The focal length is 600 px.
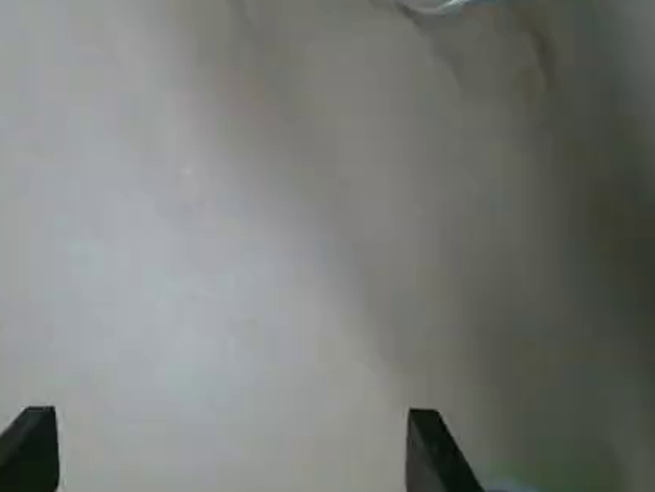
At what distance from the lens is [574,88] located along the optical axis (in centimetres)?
58.8

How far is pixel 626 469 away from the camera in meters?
0.718

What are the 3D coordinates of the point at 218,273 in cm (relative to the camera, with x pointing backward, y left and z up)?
(-55.4, 10.3, -2.6)

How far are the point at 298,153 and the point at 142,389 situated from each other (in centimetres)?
27.0

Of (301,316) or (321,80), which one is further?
(301,316)

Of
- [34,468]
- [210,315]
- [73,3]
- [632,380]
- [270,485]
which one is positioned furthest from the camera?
[632,380]

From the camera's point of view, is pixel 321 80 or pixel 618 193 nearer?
pixel 321 80

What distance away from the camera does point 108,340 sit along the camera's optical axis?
546mm

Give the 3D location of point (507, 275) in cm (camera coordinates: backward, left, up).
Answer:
(-62.2, -17.9, -2.9)

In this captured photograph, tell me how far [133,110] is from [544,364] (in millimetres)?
488

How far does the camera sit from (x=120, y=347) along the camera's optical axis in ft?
1.808

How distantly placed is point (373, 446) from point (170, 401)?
0.217 metres

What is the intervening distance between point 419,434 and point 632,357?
0.634m

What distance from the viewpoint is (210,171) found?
0.529 metres

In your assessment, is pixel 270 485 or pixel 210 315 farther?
pixel 270 485

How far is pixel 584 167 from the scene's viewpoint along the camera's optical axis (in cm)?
61.1

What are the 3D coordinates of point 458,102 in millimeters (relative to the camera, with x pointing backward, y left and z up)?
(-566, -121, 134)

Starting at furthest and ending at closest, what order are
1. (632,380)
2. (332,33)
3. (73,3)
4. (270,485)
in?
(632,380)
(270,485)
(332,33)
(73,3)

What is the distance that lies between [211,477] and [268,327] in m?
0.170

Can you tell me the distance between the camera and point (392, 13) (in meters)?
0.531

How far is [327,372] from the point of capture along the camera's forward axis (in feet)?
1.982

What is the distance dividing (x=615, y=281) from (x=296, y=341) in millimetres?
339

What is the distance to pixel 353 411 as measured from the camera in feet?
2.039
